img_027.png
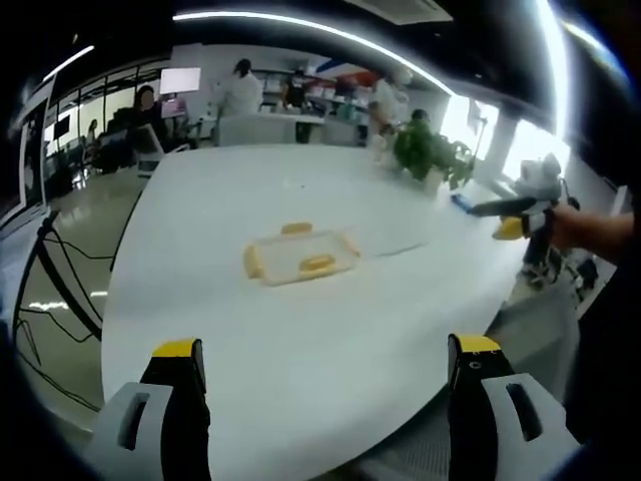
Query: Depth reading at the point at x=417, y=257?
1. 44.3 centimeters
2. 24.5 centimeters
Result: 1
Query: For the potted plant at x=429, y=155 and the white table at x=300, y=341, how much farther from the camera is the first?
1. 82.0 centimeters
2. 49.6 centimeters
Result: 2
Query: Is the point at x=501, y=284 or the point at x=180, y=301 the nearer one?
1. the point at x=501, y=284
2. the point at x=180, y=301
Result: 2
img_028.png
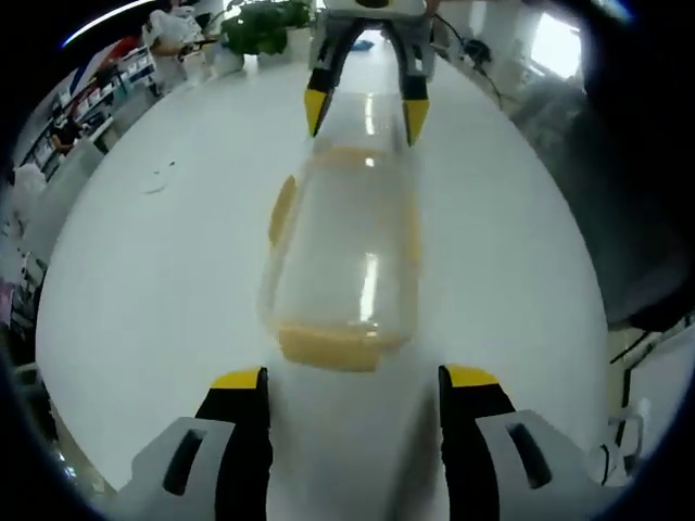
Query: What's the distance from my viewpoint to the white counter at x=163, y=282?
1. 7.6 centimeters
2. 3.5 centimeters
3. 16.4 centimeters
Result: 3
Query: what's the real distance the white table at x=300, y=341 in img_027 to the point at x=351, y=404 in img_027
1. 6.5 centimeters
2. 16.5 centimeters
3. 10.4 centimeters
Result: 3
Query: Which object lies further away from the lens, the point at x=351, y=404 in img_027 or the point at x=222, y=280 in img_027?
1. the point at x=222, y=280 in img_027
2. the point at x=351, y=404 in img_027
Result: 1
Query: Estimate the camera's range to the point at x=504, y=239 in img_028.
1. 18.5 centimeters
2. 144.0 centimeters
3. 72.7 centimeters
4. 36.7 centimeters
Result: 1
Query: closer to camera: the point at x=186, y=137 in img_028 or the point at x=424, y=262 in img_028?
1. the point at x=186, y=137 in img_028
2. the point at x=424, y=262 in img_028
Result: 2
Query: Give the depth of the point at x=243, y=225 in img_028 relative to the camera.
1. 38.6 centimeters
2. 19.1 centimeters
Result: 2
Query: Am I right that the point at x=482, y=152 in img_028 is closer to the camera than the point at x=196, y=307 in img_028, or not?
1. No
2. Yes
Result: 1
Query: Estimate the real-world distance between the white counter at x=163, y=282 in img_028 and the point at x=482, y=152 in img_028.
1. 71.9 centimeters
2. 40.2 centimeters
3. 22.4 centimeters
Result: 2
